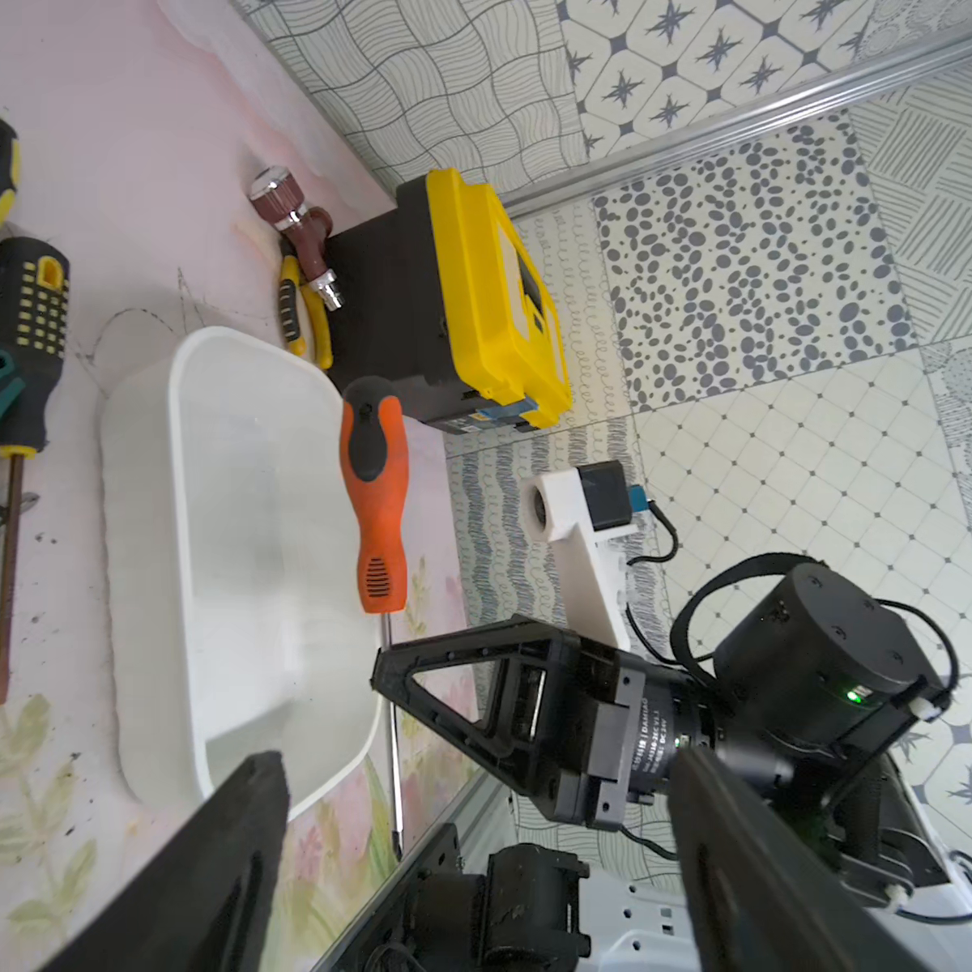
What distance separates the screwdriver @ 27,326 from the camera? In cm, please. 23.9 cm
Check whether the screwdriver @ 27,326 lies right of the TCP. Answer yes or no. No
